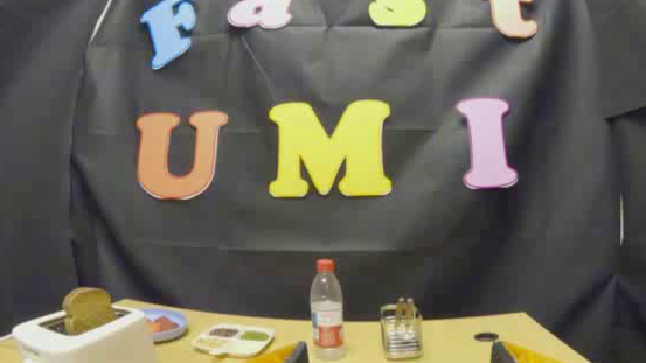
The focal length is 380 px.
Input: What distance separates the point at x=562, y=311 from the camera? [cm] Use a full sentence.
Output: The distance between the lens and the point at x=562, y=311 is 91 cm.
Input: What distance separates the point at x=479, y=357 from the camera? [cm] Use a full sentence.
Output: The distance between the lens and the point at x=479, y=357 is 63 cm.
Input: What distance separates the point at x=280, y=269 from the camera? [cm] Use a full sentence.
Output: The distance between the lens and the point at x=280, y=269 is 109 cm.
Input: What distance separates the point at x=247, y=216 from the camera? [cm] Use a full sentence.
Output: The distance between the lens and the point at x=247, y=216 is 112 cm.
